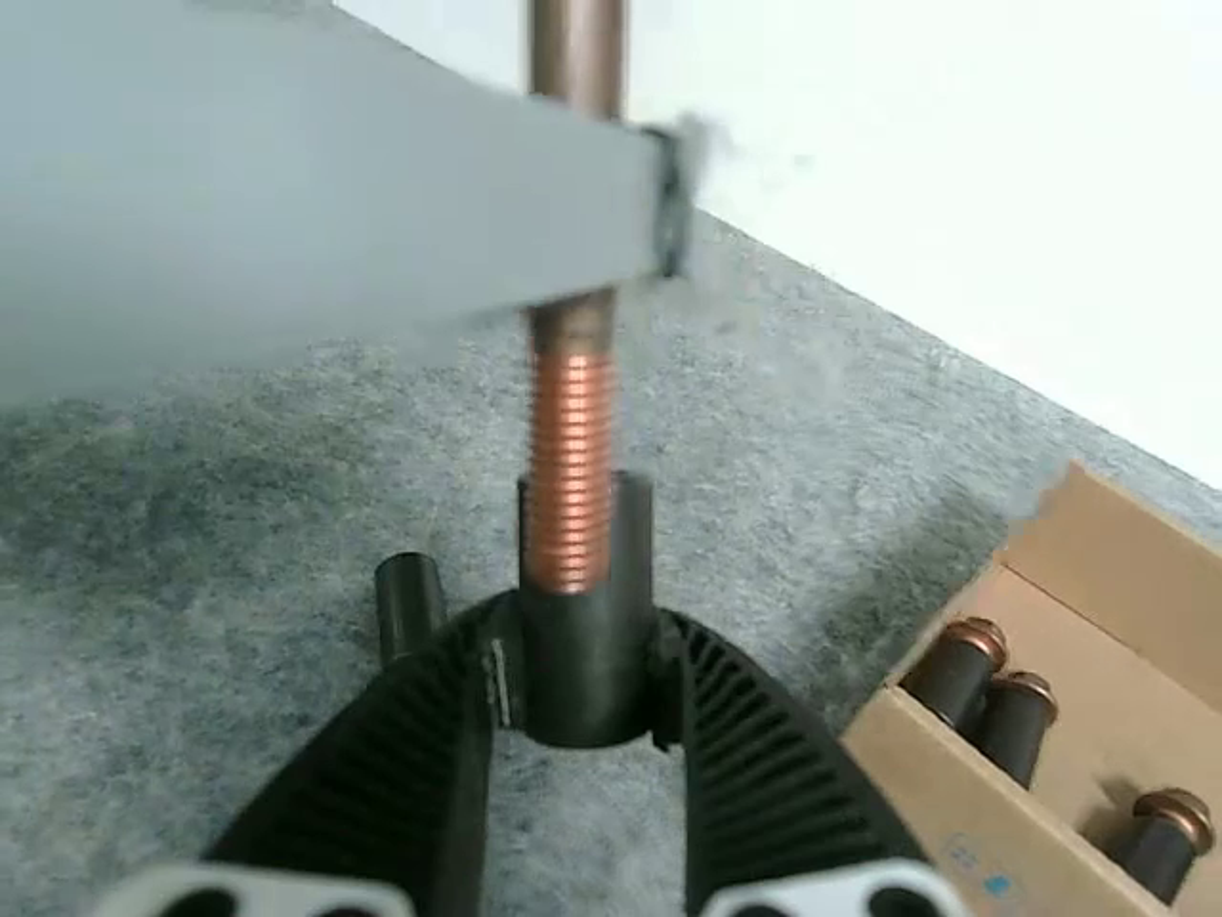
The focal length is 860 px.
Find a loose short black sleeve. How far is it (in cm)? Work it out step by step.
Pixel: (405, 602)
Edges: (377, 610), (446, 603)
Size in pixels = √((446 - 377)² + (610 - 603)²) = 69 px
Physical size ≈ 1.8 cm
Distance from the camera = focal length × physical size / size in pixels = 860 × 1.8 / 69 = 22.4 cm
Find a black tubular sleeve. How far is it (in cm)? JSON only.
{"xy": [575, 652], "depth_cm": 10.6}
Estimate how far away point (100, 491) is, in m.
0.244
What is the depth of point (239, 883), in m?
0.068
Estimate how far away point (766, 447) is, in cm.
34.3
